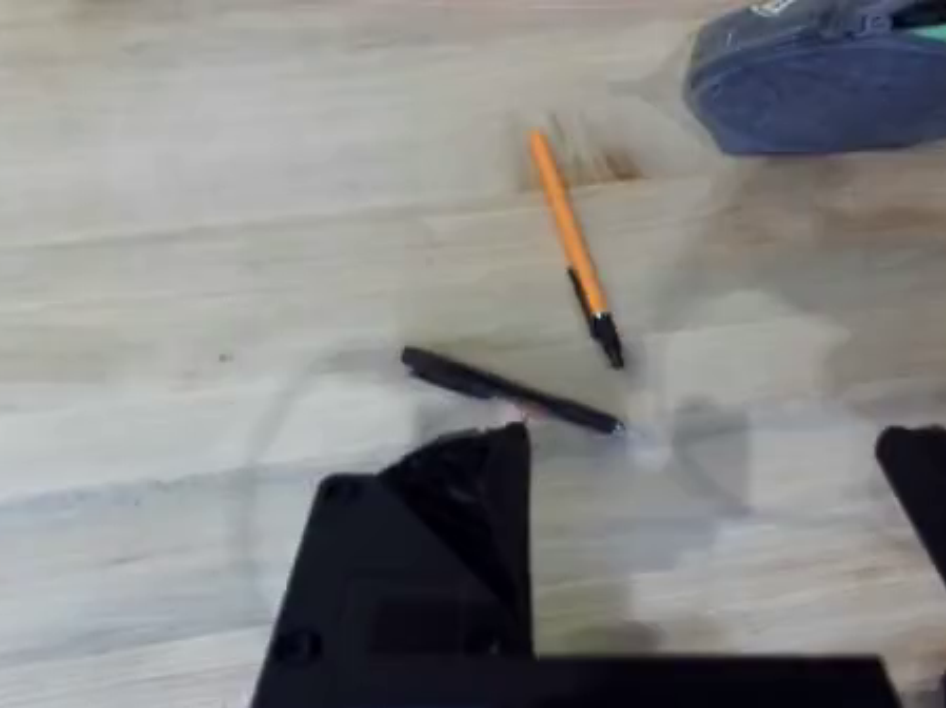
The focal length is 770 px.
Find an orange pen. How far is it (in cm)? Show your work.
Location: (584, 277)
Edge pixels: (531, 131), (616, 367)
Apparent size = √((616 − 531)² + (367 − 131)²) = 251 px
Physical size ≈ 14.4 cm
Depth = focal length × physical size / apparent size = 770 × 14.4 / 251 = 44.2 cm
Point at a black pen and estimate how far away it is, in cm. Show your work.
Location: (439, 369)
Edge pixels: (400, 357), (622, 431)
Apparent size = √((622 − 400)² + (431 − 357)²) = 234 px
Physical size ≈ 13.4 cm
Depth = focal length × physical size / apparent size = 770 × 13.4 / 234 = 44.1 cm
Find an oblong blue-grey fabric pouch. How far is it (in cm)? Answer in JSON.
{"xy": [814, 81], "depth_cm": 38.9}
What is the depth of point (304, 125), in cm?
43.6
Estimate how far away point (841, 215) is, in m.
0.460
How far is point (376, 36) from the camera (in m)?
0.440
